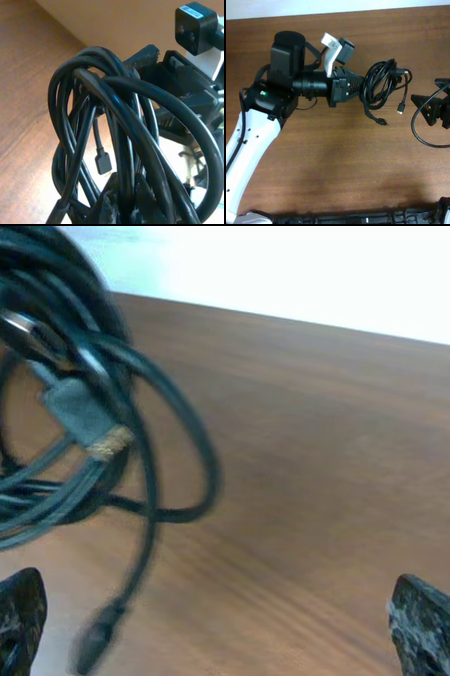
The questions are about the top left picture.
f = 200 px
From this vantage point, how far off is pixel (22, 119)?
Measured from the camera, pixel (22, 119) is 18.8 in away.
What's the z-distance of pixel (185, 37) from the camera?
Relative to the camera, pixel (185, 37) sits at a depth of 8.5 in.
Estimate the true distance between pixel (22, 58) and pixel (83, 35).
The direct distance between pixel (22, 58) and pixel (83, 35) works out to 13.2 in.
